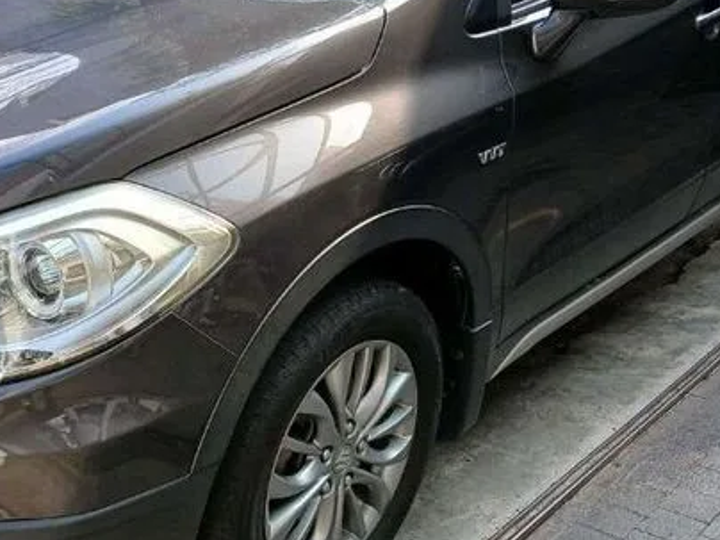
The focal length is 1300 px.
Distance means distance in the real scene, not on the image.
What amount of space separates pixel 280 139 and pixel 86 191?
0.44 m

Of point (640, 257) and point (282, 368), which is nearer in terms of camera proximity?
point (282, 368)

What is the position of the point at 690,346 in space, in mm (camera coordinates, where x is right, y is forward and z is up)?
(1047, 4293, -244)

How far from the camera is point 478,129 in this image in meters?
2.85

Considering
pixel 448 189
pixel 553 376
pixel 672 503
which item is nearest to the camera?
pixel 448 189

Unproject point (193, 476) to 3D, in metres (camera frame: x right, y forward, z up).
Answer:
(-0.29, 2.28, -0.36)

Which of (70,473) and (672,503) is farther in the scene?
(672,503)

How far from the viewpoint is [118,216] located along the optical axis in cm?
215

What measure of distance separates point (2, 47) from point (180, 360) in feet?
2.46

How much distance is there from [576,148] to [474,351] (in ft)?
1.88

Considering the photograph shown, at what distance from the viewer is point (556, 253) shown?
329 centimetres

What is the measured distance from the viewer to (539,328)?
11.2 feet

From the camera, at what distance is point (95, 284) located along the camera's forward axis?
6.94ft

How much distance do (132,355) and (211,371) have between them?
0.17 metres

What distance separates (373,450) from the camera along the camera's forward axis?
111 inches

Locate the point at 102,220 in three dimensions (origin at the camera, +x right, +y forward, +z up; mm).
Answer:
(-428, 2131, 83)

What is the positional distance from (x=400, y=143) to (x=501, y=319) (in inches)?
27.0

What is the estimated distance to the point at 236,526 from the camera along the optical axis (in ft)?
8.01

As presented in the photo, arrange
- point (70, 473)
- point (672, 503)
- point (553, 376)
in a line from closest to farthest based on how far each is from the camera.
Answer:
point (70, 473), point (672, 503), point (553, 376)

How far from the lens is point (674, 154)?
3.76 meters

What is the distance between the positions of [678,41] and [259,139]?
1.67 m

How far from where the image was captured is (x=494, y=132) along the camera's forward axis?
114 inches
